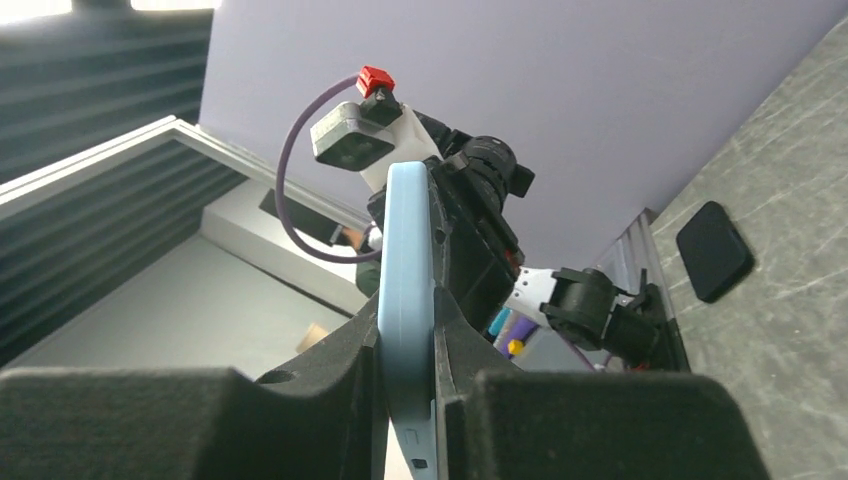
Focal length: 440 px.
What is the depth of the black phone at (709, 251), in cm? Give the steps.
Actual size: about 7.7 cm
Edge pixels: (685, 267), (739, 233)
Size in the image = sqrt((739 - 685)^2 + (267 - 233)^2) = 64 px
Depth = focal length * actual size / size in the image = 440 * 7.7 / 64 = 52.9 cm
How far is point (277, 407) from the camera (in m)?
0.04
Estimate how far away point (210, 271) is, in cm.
340.1
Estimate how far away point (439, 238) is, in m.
0.26
